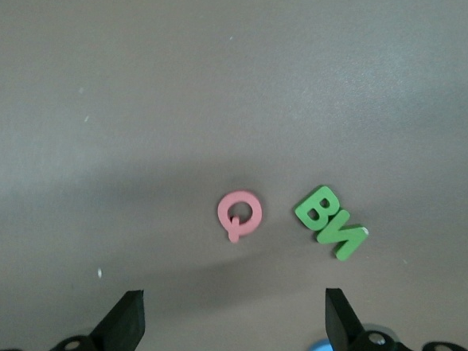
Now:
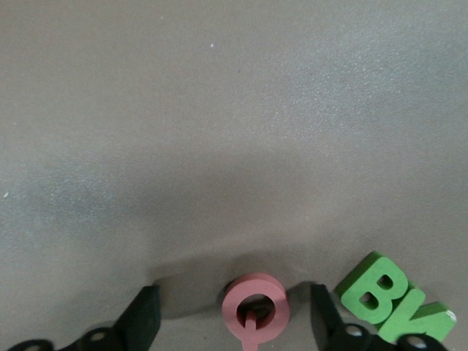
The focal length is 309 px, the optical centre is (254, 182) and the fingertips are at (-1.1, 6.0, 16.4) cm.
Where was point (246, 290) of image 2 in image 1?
[234, 198]
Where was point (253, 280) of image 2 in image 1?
[240, 192]
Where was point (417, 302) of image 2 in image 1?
[344, 219]
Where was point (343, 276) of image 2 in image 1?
[299, 199]
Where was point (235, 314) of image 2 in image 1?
[226, 213]
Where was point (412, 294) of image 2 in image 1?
[341, 213]
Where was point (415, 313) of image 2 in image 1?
[342, 226]
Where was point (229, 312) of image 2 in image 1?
[222, 211]
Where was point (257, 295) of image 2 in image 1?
[241, 202]
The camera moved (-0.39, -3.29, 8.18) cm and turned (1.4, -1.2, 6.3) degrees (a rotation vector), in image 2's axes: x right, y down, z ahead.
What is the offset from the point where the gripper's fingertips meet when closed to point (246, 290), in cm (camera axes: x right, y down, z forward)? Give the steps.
In image 1: (234, 198)
Lens distortion: small
Corrected for the turn = (234, 198) rotated by (-1.4, 1.2, -6.3) degrees = (243, 207)
Shift in y = 207 − 290 = -83 px
Pixels from centre = 207 − 182 = 25 px
Depth = (focal length × move down − pixels from centre × move ahead) / shift = (309 × (-3.29) − 25 × 8.18) / (-83) = (-1016.61 − 204.5) / (-83) = -1221.11 / (-83) = 14.7 cm
Right of the camera = (x − centre x) × depth / focal length = (246 − 254) × 14.7 / 309 = -0.4 cm
Down from the camera = (y − centre y) × depth / focal length = (290 − 182) × 14.7 / 309 = 5.1 cm
From the fingertips = (right, down, depth) − fingertips = (-0.4, 5.1, 14.7) − (-1.1, 6.0, 16.4) = (0.7, -0.9, -1.7) cm
Is that point where the fingertips would close? yes
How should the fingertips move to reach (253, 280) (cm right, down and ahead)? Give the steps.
In image 1: (240, 192)
Lens distortion: small
Corrected for the turn = (240, 192) rotated by (-1.4, 1.2, -6.3) degrees = (248, 201)
Shift in y = 201 − 280 = -79 px
Pixels from centre = 201 − 182 = 19 px
Depth = (focal length × move down − pixels from centre × move ahead) / shift = (309 × (-3.29) − 19 × 8.18) / (-79) = (-1016.61 − 155.42) / (-79) = -1172.03 / (-79) = 14.8 cm
Right of the camera = (x − centre x) × depth / focal length = (253 − 254) × 14.8 / 309 = 0.0 cm
Down from the camera = (y − centre y) × depth / focal length = (280 − 182) × 14.8 / 309 = 4.7 cm
From the fingertips = (right, down, depth) − fingertips = (0.0, 4.7, 14.8) − (-1.1, 6.0, 16.4) = (1.1, -1.3, -1.6) cm
Is that point where the fingertips would close? maybe
